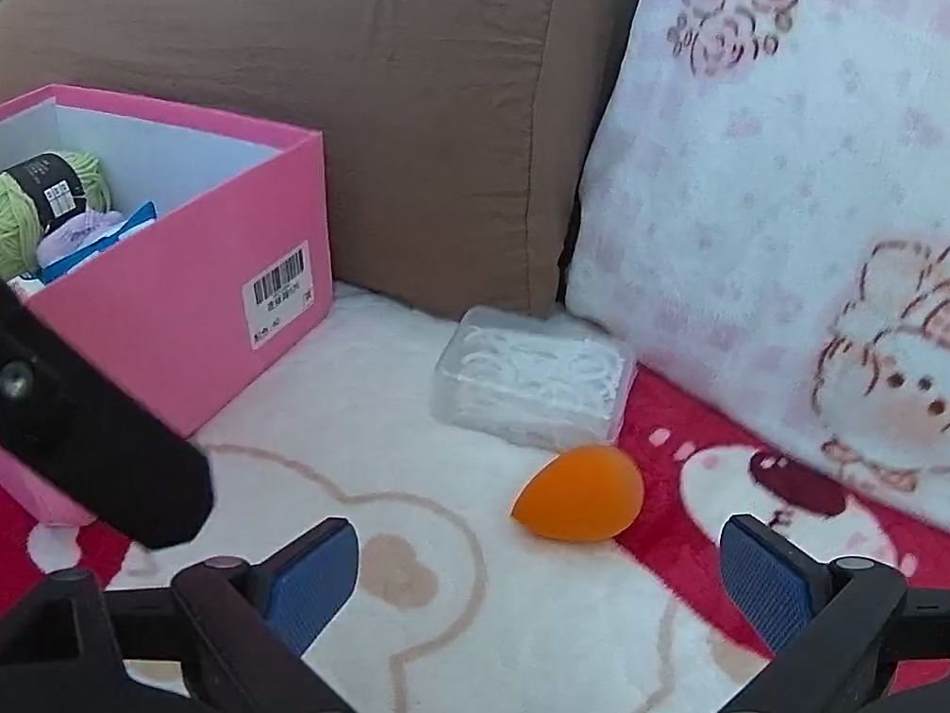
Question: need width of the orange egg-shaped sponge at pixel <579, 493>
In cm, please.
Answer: 4.8

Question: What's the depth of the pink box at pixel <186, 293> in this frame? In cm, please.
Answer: 27.5

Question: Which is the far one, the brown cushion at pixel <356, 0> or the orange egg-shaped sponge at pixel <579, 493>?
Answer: brown cushion

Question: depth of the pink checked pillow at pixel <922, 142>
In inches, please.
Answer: 10.1

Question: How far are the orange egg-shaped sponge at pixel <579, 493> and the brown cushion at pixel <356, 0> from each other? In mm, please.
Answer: 271

